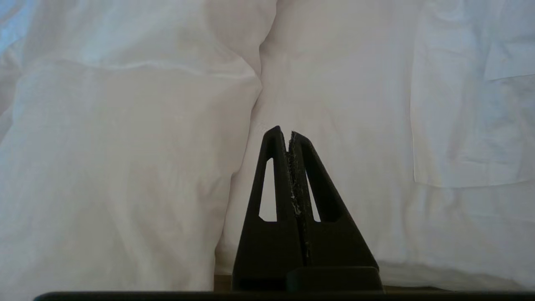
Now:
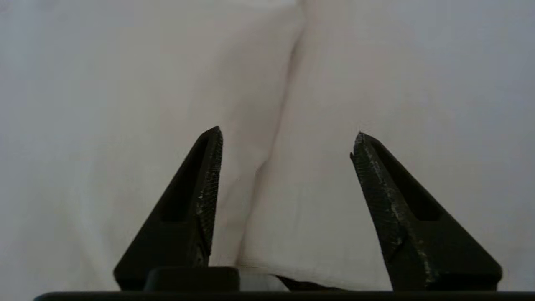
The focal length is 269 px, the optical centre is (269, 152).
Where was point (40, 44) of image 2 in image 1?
[93, 98]
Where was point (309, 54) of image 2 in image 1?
[265, 102]
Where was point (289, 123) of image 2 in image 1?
[253, 145]
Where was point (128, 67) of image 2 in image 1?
[151, 110]
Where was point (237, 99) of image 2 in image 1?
[218, 127]
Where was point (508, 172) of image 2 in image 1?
[380, 162]
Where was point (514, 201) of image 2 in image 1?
[385, 179]
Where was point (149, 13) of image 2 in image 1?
[164, 78]
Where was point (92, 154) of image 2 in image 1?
[124, 162]
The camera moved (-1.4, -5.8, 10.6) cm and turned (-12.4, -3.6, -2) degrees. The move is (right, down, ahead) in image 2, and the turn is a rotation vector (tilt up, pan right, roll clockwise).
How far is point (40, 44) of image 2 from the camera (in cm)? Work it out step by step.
Same point in image 1: (93, 98)
Lens distortion: small
Corrected for the turn = (93, 98) rotated by (12.4, 3.6, 2) degrees = (108, 31)
Parallax in x = 108 - 40 = 68 px
Pixels from centre = 108 - 269 = -161 px
Depth = (focal length × move right - pixels from centre × move ahead) / parallax = (269 × (-1.4) - (-161) × 10.6) / 68 = (-376.6 - (-1706.6)) / 68 = 1330 / 68 = 19.6 cm
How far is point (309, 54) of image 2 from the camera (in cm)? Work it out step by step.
Same point in image 1: (265, 102)
Lens distortion: small
Corrected for the turn = (265, 102) rotated by (12.4, 3.6, 2) degrees = (285, 38)
Parallax in x = 285 - 309 = -24 px
Pixels from centre = 285 - 269 = 16 px
Depth = (focal length × move right - pixels from centre × move ahead) / parallax = (269 × (-1.4) - 16 × 10.6) / (-24) = (-376.6 - 169.6) / (-24) = -546.2 / (-24) = 22.8 cm
